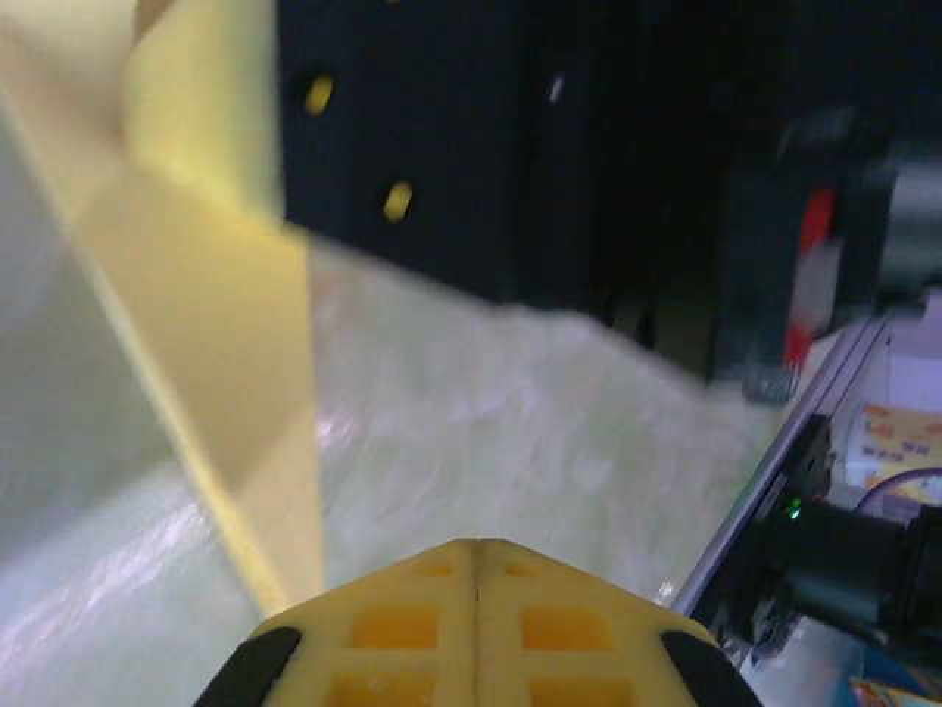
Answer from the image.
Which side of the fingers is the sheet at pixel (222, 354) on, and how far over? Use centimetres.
Left: 5 cm
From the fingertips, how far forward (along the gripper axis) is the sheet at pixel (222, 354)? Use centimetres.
3 cm
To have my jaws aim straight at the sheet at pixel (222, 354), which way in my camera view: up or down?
Up
